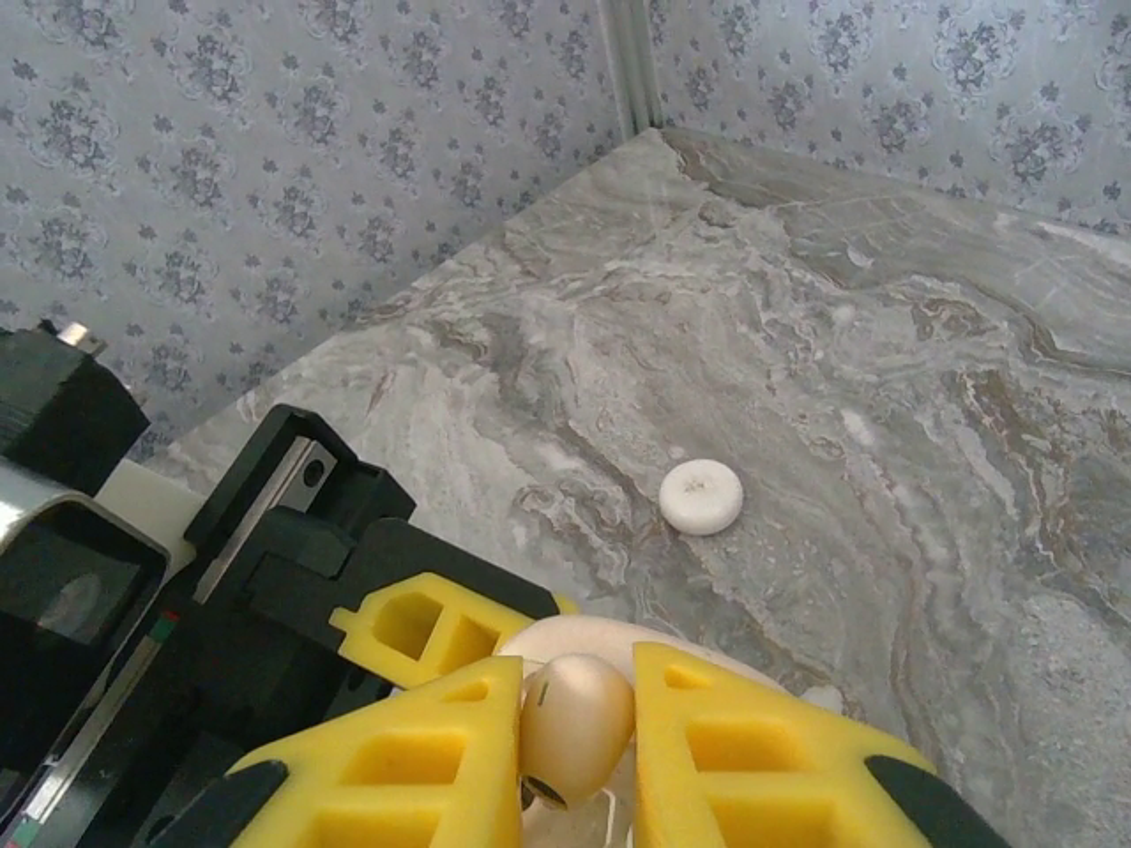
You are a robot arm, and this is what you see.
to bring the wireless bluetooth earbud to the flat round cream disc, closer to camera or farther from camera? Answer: Farther
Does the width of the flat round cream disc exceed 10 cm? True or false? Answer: False
